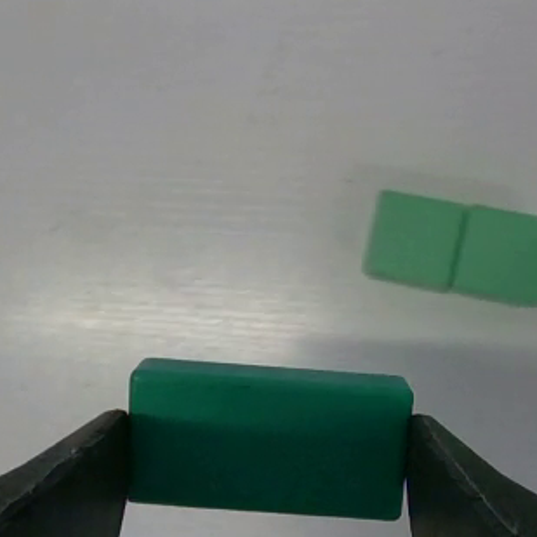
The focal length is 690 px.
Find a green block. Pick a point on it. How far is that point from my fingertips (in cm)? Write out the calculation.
Where the fingertips would meet: pixel (266, 432), depth ≈ 14.9 cm
Green block: pixel (226, 435), depth ≈ 14.5 cm
Ahead = object depth - fingertip depth = 14.5 - 14.9 = -0.4 cm
Right of the fingertips ≈ -0.8 cm
Down from the fingertips ≈ 0.0 cm
Total distance = sqrt(ahead^2 + right^2 + down^2) = sqrt((-0.4)^2 + (-0.8)^2 + 0.0^2) = 0.9 cm
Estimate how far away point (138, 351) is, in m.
0.28
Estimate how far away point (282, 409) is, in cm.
14.4
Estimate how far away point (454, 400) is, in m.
0.26
